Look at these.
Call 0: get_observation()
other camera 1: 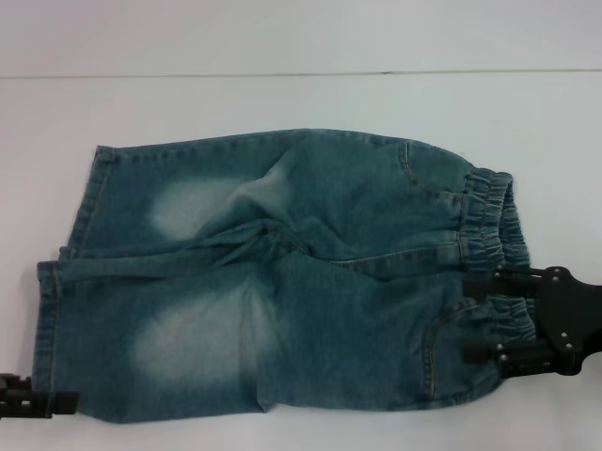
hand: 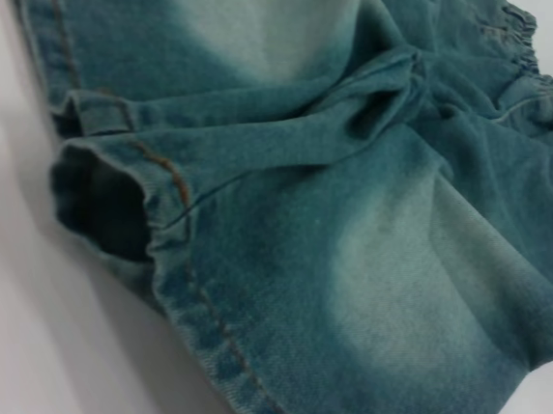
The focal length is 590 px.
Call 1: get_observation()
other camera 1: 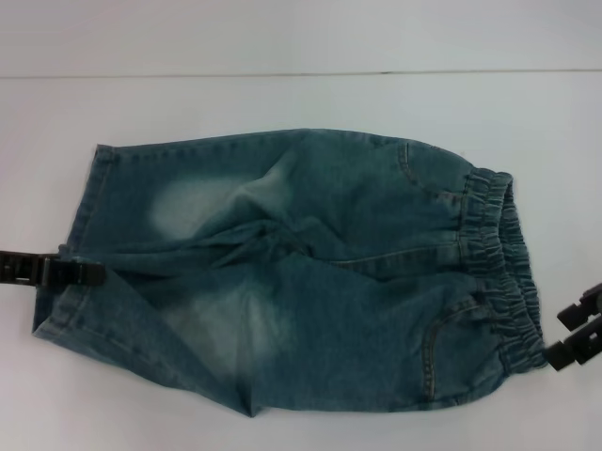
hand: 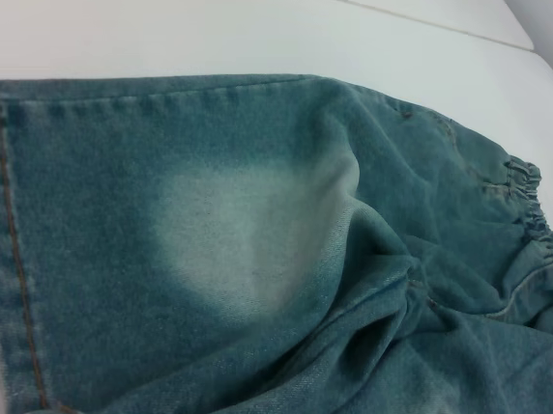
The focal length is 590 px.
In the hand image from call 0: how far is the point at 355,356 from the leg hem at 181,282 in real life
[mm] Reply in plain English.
That's roughly 87 mm.
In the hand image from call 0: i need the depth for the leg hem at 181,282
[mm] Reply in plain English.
I'd estimate 194 mm.
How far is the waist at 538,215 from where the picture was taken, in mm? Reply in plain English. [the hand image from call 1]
Close to 504 mm.
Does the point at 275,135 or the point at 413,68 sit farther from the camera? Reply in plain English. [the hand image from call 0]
the point at 413,68
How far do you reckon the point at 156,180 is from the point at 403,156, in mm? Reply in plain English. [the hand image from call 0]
About 169 mm.
